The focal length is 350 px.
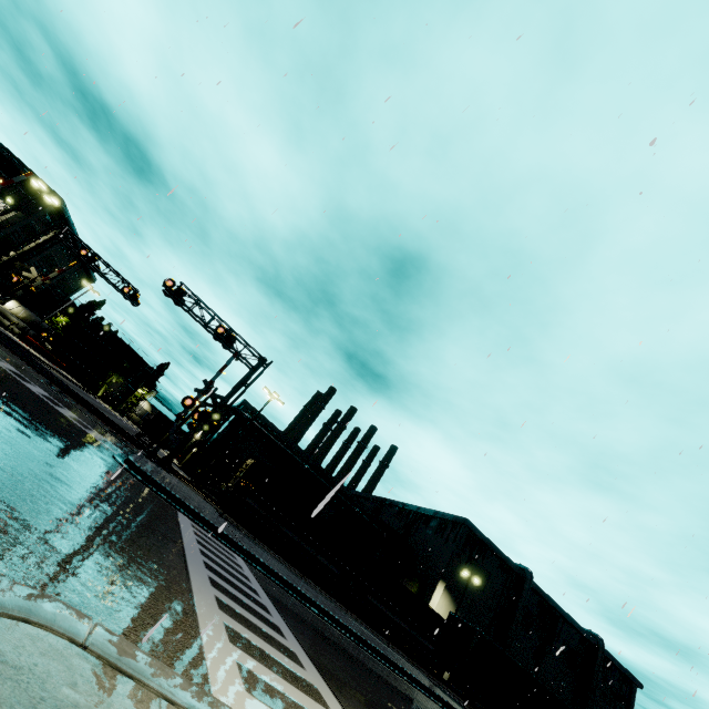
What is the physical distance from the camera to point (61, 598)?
9.23 feet

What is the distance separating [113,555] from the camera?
4375 millimetres

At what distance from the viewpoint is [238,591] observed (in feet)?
24.8

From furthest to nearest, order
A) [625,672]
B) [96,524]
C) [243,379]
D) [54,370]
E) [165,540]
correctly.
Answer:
[625,672]
[54,370]
[243,379]
[165,540]
[96,524]

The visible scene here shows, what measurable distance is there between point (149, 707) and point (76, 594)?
5.51 feet

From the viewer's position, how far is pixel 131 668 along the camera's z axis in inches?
81.1

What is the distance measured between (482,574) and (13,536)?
176ft

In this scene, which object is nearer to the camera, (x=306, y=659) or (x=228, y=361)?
(x=306, y=659)

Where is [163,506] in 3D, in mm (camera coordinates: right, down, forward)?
(-5618, 4478, 10422)

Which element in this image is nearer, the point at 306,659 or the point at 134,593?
the point at 134,593

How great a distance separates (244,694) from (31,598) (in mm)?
2688

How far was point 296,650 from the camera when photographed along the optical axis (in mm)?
6535

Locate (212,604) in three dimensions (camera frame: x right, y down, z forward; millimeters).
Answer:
(-2183, 3832, 5438)

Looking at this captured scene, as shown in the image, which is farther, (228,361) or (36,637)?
(228,361)

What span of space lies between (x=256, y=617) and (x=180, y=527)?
3.84 metres

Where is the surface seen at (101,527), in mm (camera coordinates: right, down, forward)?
(-3542, 2426, 4961)

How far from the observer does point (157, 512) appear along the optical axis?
902 centimetres

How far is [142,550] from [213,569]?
281 cm

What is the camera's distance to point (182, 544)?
25.3ft

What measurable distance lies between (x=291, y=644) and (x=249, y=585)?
109 inches

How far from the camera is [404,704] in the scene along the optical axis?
9641 millimetres

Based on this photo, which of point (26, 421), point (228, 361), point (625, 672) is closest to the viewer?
point (26, 421)

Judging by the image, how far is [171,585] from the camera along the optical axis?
4.89m
